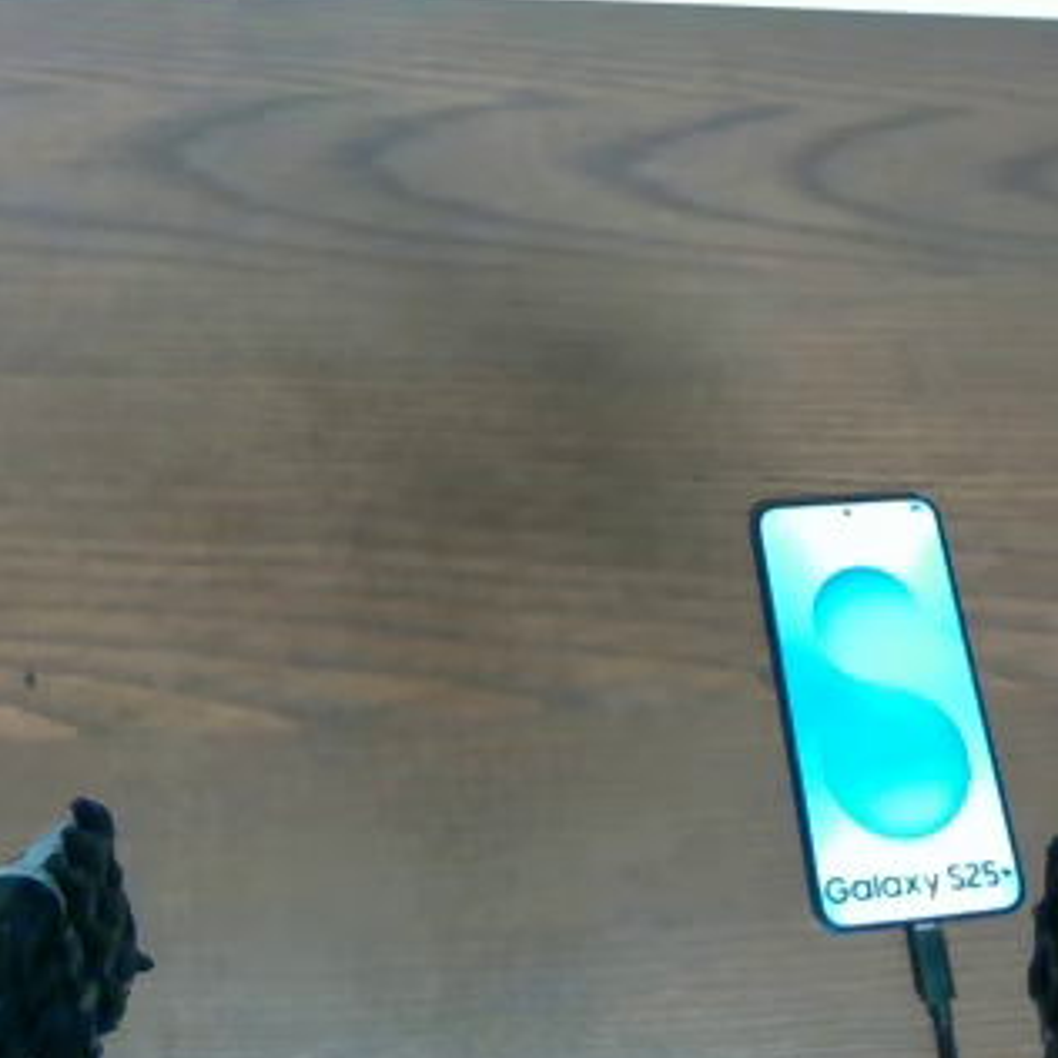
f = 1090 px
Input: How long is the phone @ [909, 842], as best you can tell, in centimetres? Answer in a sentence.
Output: The object referred to as the phone @ [909, 842] is roughly 15.6 cm long.
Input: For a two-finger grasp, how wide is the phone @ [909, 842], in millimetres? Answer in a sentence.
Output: The breadth of the phone @ [909, 842] is about 75 mm.
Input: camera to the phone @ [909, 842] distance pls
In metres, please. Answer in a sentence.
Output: The z-distance from the camera to the phone @ [909, 842] is 0.379 m.
